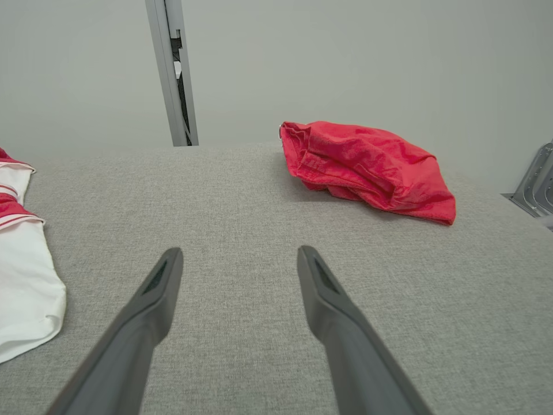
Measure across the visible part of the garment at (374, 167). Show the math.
Real size ≈ 16.0 cm
Opposite edges: (282, 141), (447, 188)
Apparent size = √((447 - 282)² + (188 - 141)²) = 172 px
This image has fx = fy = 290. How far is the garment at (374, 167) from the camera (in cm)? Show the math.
Depth = focal length × real size / apparent size = 290 × 16.0 / 172 = 27.0 cm
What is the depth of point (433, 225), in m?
0.26
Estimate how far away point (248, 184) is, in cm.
31.4
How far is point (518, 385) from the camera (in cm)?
14.5
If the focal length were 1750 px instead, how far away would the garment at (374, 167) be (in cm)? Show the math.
Depth = focal length × real size / apparent size = 1750 × 16.0 / 172 = 162.8 cm
